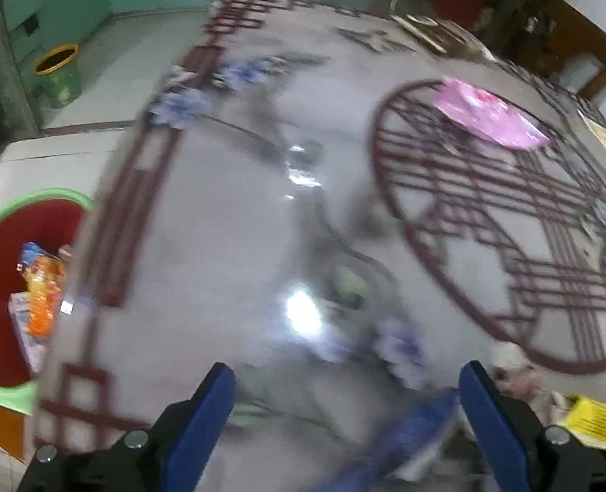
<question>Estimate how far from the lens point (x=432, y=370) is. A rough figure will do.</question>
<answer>About 22cm from the camera.</answer>
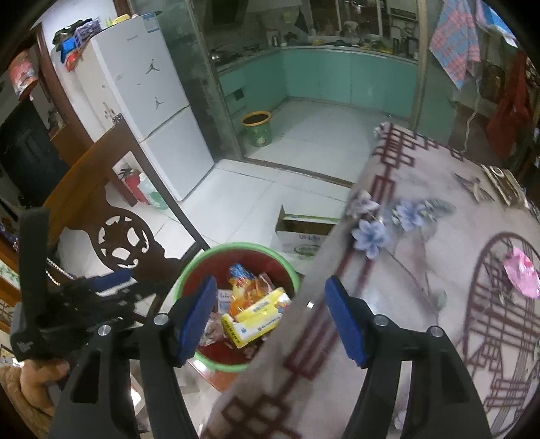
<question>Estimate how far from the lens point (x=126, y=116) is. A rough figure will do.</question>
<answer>About 89cm from the camera.</answer>
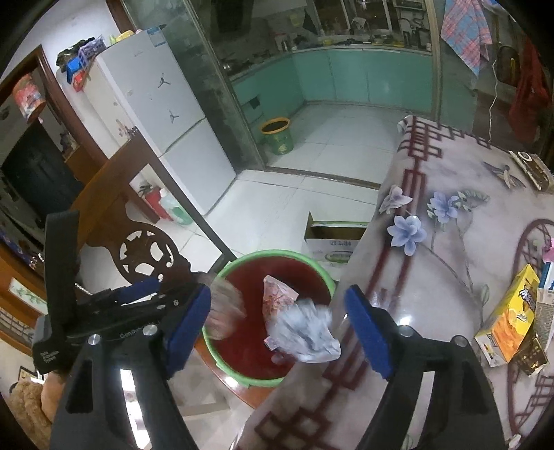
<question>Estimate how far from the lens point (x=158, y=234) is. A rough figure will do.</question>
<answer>About 48cm from the camera.</answer>
